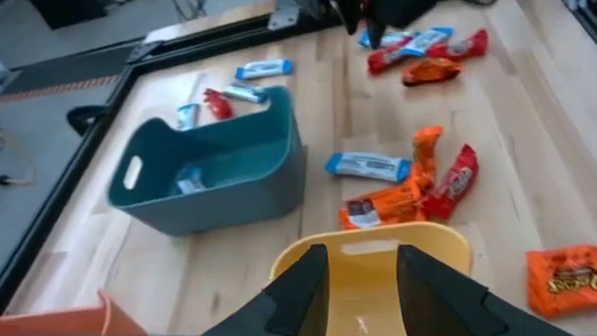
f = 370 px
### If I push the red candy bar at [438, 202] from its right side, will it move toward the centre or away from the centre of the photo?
Toward the centre

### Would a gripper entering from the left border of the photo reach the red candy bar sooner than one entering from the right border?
No

